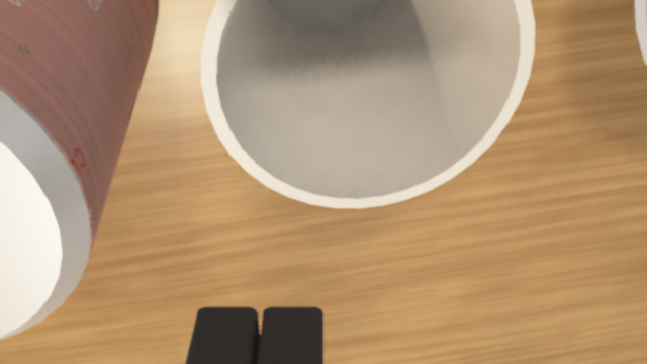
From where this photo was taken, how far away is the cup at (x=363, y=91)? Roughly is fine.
0.17 m
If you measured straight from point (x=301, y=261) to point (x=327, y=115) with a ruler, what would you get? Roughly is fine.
0.12 m
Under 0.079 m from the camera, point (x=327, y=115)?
no
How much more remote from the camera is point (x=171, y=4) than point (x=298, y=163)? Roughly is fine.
0.04 m
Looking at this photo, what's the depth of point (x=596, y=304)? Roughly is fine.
0.31 m
